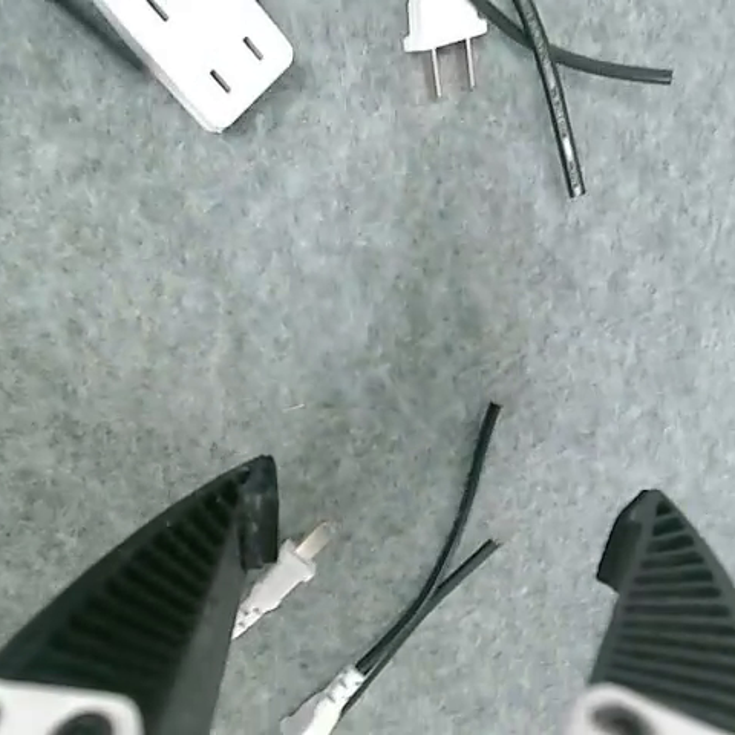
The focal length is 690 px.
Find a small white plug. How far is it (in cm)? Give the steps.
Location: (294, 567)
Edge pixels: (251, 627), (323, 524)
Span in the image = √((323 - 251)² + (627 - 524)²) = 126 px
Actual span ≈ 4.8 cm
Depth = focal length × actual span / span in the image = 690 × 4.8 / 126 = 26.3 cm
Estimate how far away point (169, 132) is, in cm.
20.5
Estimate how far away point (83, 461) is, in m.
0.223
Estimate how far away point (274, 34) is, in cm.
20.5
